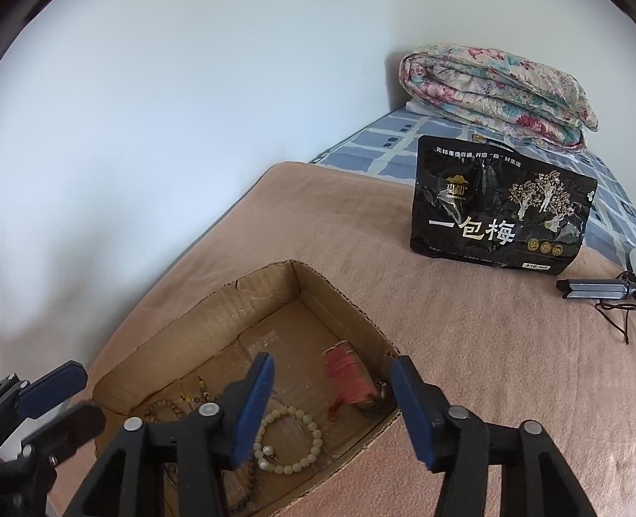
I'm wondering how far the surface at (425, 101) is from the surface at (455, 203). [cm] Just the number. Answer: 76.1
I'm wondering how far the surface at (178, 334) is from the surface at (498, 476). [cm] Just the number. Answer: 31.5
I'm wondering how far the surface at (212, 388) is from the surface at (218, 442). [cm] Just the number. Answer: 19.2
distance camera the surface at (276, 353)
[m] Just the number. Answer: 0.241
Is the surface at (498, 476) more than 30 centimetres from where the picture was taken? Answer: no
